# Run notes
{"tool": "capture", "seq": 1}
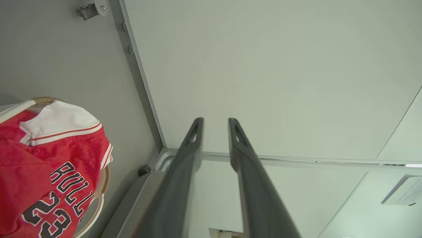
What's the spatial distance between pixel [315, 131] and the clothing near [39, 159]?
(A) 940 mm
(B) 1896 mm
(A)
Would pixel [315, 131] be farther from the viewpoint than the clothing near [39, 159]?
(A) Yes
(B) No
(A)
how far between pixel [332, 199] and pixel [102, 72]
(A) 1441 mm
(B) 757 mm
(A)
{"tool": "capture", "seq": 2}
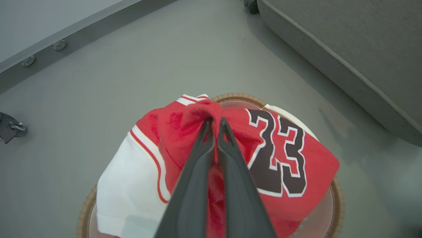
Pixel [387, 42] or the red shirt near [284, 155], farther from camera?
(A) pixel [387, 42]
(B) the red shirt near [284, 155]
(A)
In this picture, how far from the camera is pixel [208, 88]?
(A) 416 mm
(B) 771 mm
(A)
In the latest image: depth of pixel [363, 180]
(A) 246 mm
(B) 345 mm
(B)
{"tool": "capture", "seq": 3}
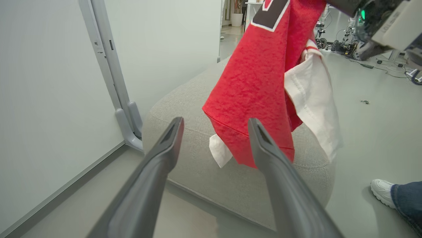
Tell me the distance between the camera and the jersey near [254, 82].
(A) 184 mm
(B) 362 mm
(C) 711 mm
(A)
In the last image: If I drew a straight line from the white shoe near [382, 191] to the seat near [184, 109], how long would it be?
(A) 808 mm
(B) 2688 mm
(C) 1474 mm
(A)
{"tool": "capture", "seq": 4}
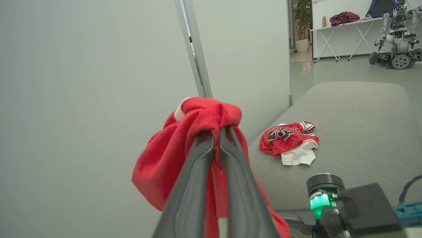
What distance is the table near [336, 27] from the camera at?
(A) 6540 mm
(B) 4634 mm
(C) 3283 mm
(C)
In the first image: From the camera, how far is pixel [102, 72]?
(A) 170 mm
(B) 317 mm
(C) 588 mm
(C)
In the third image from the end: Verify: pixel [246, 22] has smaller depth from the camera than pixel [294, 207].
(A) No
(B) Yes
(A)
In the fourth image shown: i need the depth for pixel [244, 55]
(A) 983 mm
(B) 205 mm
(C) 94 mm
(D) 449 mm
(A)
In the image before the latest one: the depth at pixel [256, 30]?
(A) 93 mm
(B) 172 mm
(B)
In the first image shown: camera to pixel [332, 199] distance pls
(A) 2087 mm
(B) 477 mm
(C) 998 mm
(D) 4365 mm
(C)
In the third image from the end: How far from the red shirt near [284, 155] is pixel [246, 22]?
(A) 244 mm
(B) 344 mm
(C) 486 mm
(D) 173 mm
(C)
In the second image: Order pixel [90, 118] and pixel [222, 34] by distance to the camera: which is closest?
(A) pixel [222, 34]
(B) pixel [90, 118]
(B)
